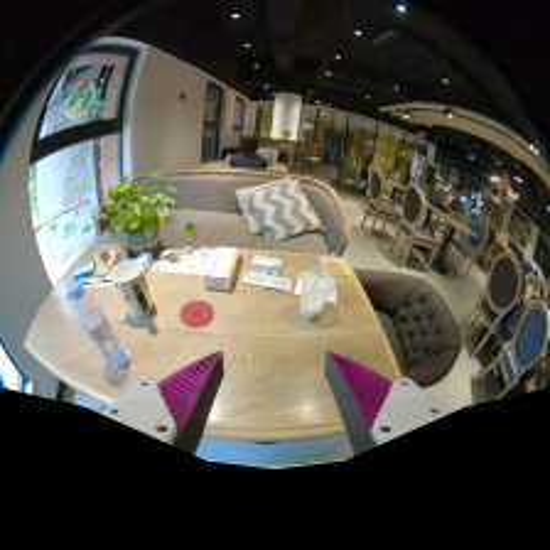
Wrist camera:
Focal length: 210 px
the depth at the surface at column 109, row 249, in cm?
approximately 70.2cm
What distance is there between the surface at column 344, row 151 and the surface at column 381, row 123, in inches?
approximately 60.8in
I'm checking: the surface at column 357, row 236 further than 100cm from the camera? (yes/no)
yes
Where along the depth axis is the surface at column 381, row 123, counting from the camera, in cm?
approximately 443.7cm
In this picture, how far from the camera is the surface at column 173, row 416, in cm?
approximately 6.8cm
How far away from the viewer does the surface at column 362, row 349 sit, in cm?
approximately 47.4cm
